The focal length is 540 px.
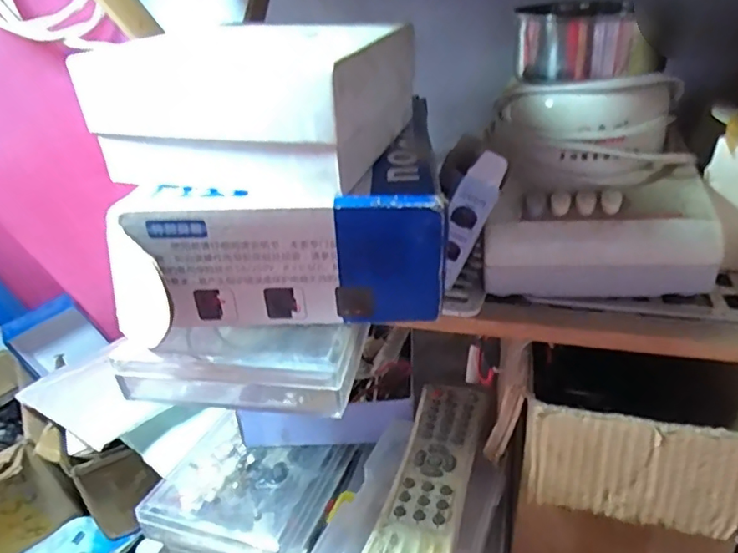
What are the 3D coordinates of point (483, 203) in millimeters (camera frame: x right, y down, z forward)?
(69, -44, 318)

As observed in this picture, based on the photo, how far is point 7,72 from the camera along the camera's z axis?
54.7 centimetres

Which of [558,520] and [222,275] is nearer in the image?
[222,275]

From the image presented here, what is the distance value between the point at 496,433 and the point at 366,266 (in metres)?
0.151

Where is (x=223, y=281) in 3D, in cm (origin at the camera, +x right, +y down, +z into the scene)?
(-6.7, 0.2, 25.3)

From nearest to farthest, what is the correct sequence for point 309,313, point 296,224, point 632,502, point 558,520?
point 296,224
point 309,313
point 632,502
point 558,520

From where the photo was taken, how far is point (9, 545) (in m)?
0.635

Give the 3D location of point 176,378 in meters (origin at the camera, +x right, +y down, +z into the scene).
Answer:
(-0.091, 0.049, 0.263)

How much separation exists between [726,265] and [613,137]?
0.125 metres

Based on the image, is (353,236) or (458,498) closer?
(353,236)

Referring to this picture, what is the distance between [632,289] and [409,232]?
17.0cm

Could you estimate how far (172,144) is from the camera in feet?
0.815

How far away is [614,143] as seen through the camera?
318 millimetres

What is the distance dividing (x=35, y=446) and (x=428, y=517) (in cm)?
46.9

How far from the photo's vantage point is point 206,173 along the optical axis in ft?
0.828

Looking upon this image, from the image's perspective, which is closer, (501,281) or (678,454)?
(678,454)

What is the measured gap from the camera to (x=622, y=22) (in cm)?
30.6

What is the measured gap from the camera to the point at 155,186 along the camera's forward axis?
0.868 feet

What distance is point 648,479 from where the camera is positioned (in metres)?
0.283

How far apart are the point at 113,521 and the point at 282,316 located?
516 millimetres

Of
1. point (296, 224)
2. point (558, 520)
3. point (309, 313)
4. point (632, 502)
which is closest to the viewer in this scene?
point (296, 224)

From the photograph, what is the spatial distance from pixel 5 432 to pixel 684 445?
2.323 ft

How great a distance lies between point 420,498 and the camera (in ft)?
0.983
